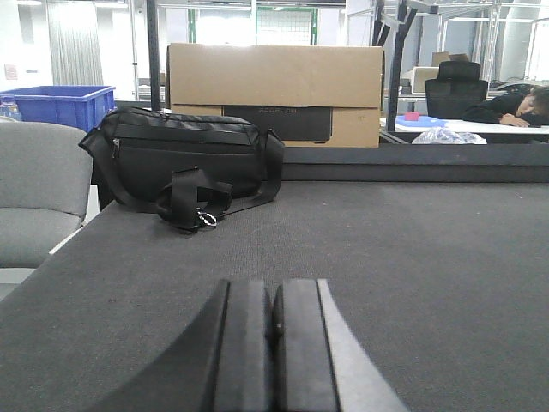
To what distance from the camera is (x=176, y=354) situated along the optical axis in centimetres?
8.1

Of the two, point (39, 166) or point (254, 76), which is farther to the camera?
point (39, 166)

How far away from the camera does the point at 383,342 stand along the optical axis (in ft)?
1.236

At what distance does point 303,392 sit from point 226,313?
0.086 feet

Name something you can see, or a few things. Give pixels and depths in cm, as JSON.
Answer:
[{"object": "blue bin", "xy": [63, 105], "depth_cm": 136.9}]

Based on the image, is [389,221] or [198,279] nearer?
[198,279]

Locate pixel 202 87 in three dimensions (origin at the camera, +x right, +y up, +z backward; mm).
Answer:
(-124, 207, -877)

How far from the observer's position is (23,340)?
0.379m

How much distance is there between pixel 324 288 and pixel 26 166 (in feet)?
3.888

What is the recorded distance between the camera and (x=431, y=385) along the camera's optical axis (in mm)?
326

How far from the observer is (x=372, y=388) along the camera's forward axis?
0.238 ft

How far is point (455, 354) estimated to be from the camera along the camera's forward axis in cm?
36.4

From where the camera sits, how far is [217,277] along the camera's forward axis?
490 millimetres

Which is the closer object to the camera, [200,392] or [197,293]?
[200,392]

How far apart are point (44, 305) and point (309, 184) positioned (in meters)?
0.568

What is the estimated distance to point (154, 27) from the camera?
5.635 feet

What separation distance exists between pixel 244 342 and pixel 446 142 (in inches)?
65.65

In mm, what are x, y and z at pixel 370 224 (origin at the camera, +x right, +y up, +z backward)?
(168, -58, -663)
